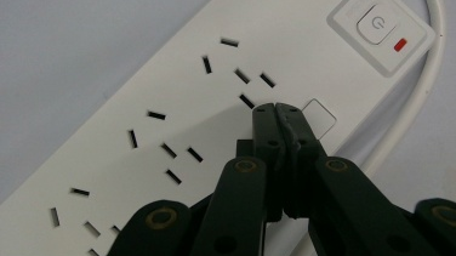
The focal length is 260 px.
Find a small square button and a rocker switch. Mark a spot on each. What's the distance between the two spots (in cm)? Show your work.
Small square button: at (318, 117), depth ≈ 11.1 cm
Rocker switch: at (378, 23), depth ≈ 11.4 cm
Gap in the image plane ≈ 4.9 cm
Depth gap = 11.4 − 11.1 = 0.3 cm
Total distance = √(gap in the image plane² + depth gap²) = √(4.9² + 0.3²) = 4.9 cm
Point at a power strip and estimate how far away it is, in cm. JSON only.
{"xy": [150, 94], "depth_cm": 11.0}
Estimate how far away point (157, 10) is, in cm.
13.7
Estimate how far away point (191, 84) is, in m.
0.111
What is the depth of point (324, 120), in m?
0.111
